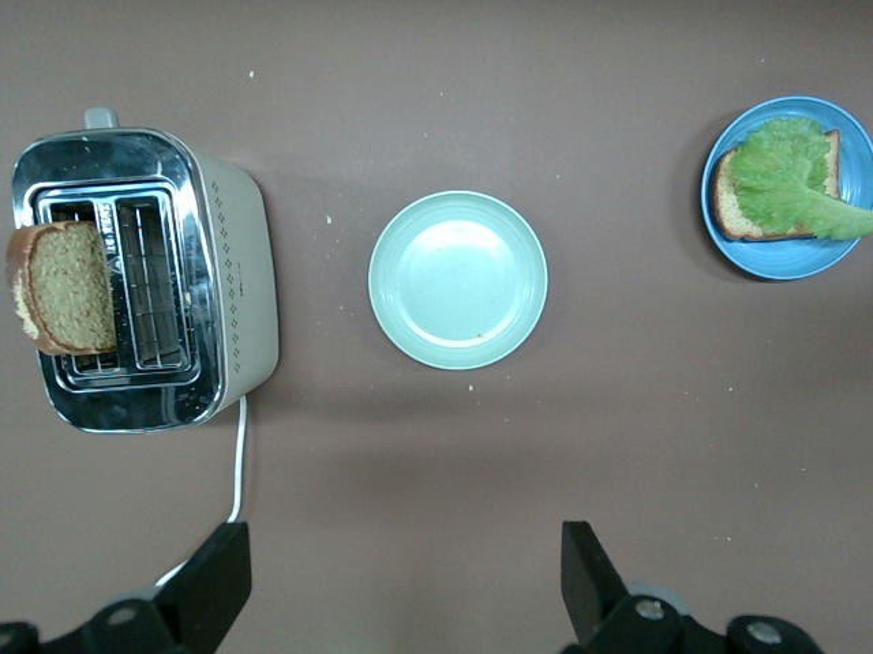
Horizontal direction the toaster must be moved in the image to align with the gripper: right.
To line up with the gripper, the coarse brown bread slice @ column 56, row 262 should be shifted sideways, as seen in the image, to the right.
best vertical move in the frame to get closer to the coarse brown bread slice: up
